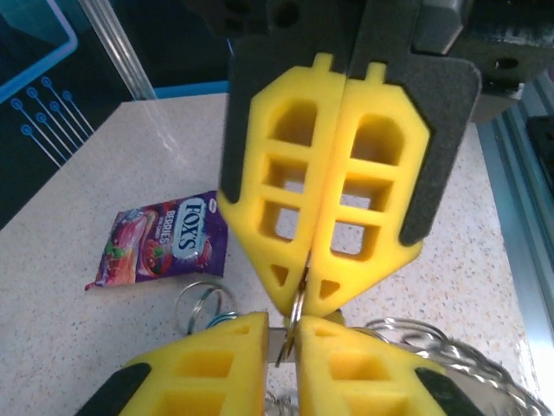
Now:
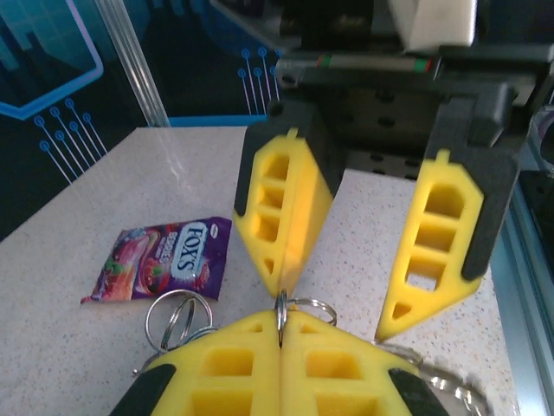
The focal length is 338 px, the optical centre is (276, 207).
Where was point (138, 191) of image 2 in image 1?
[131, 169]
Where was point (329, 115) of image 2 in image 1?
moved
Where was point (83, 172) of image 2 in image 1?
[72, 154]
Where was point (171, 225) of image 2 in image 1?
[168, 203]
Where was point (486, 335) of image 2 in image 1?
[497, 292]
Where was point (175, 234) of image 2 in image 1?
[173, 212]
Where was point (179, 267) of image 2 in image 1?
[180, 246]
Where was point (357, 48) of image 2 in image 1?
out of view
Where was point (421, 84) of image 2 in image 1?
moved
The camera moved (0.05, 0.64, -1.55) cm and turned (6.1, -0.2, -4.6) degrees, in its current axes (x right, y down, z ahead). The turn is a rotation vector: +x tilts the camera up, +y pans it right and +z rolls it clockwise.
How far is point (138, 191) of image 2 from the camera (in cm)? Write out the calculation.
In image 1: (131, 169)
Lens distortion: small
Without the rotation = (131, 169) rotated by (-6.1, 0.2, 4.6) degrees = (136, 194)
Disparity in y = 194 − 191 = 3 px, too small to triangulate
Depth ≈ 59.4 cm
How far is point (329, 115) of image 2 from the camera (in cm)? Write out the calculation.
In image 1: it moved, so can't triangulate
Depth ≈ 14.0 cm
